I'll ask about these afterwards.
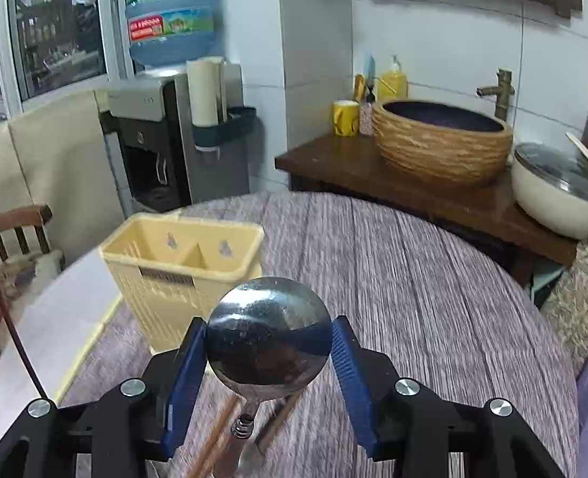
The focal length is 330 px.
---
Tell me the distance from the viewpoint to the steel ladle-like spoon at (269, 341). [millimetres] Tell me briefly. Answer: That's 110 millimeters.
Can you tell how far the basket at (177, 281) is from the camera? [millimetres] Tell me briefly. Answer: Somewhere near 252 millimeters.
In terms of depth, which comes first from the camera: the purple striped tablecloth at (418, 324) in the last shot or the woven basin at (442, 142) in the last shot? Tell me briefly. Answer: Looks like the purple striped tablecloth.
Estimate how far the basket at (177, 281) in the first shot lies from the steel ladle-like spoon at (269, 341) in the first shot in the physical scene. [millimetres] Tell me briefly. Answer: Somewhere around 165 millimeters.
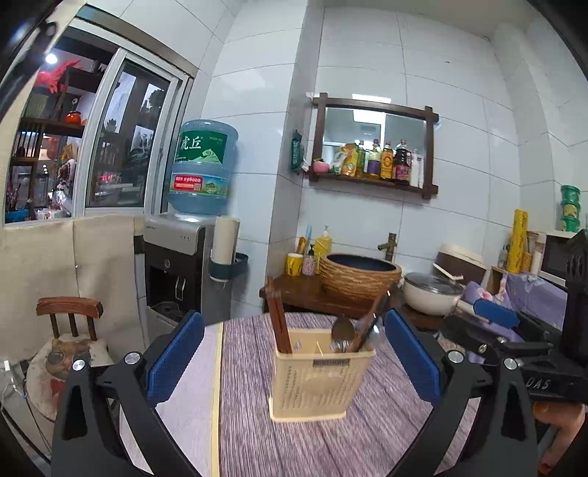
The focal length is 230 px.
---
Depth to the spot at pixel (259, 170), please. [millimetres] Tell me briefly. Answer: Depth: 921 millimeters.
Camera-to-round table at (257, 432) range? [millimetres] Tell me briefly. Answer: 252 millimeters from the camera.
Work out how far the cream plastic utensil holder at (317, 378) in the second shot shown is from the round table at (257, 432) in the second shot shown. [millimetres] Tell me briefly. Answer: Straight line: 138 millimeters.
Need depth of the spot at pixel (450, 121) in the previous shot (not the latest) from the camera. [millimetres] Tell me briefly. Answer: It's 849 millimeters away.
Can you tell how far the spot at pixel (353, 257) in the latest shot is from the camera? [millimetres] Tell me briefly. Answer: About 1152 millimeters.
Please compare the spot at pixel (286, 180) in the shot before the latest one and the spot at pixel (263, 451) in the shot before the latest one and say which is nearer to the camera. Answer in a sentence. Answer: That would be the spot at pixel (263, 451) in the shot before the latest one.
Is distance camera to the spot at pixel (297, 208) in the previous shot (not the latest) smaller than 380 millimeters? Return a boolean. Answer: False
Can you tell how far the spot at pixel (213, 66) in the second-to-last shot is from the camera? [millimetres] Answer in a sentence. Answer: The spot at pixel (213, 66) in the second-to-last shot sits about 674 millimeters away.
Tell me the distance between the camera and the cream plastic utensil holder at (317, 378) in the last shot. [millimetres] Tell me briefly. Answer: Close to 268 millimeters.
